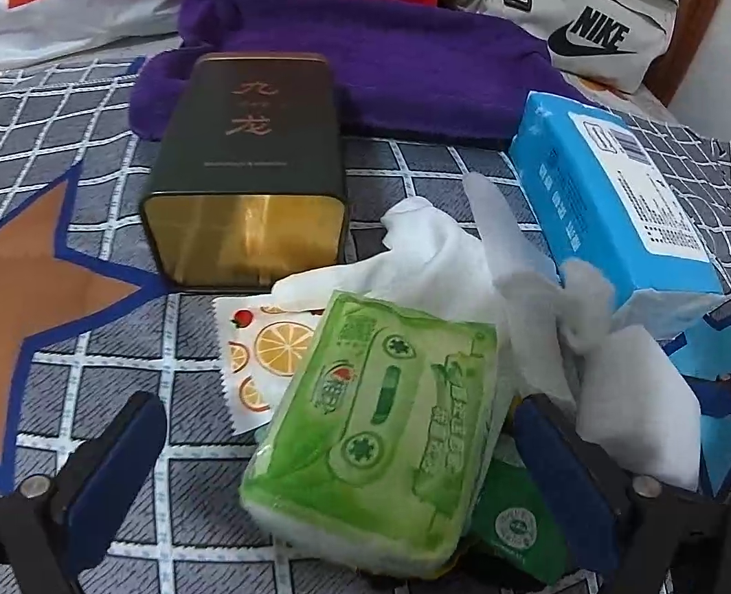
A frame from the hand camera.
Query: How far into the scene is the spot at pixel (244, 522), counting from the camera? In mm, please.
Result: Its depth is about 132 millimeters.
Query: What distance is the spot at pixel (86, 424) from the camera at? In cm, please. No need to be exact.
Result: It's 14 centimeters away.
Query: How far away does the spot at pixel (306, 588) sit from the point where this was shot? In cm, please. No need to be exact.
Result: Estimated at 12 centimeters.
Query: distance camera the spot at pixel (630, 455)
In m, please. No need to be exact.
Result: Approximately 0.13 meters.
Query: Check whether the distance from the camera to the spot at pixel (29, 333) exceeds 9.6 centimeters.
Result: Yep.
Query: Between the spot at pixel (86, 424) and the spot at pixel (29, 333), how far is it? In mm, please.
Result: About 58 millimeters, straight-line.
